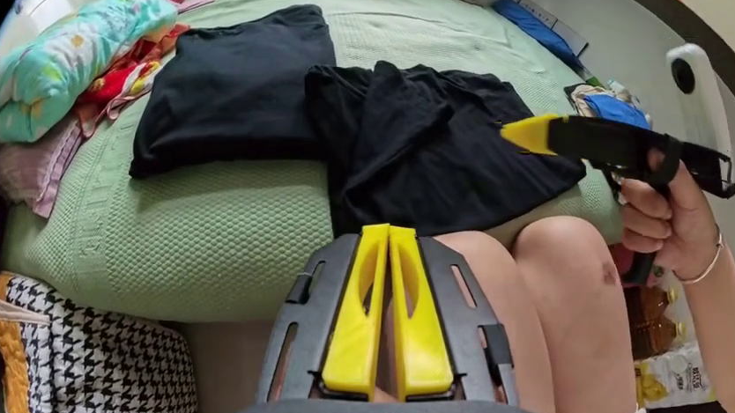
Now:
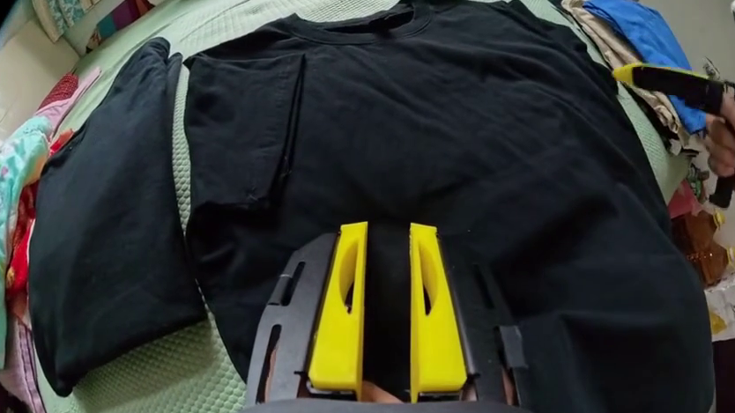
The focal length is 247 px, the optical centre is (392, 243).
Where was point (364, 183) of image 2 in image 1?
[439, 137]
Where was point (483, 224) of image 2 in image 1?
[489, 173]
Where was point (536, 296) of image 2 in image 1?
[509, 213]
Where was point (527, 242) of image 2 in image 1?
[508, 189]
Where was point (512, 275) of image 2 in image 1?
[499, 198]
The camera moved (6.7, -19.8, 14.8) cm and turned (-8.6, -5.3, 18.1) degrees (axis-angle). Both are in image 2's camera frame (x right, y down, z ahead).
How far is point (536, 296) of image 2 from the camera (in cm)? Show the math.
In image 1: (509, 213)
Lens distortion: too large to triangulate
Depth ≈ 17.6 cm
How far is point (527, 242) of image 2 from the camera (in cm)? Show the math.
In image 1: (508, 189)
Lens distortion: too large to triangulate
Depth ≈ 18.4 cm
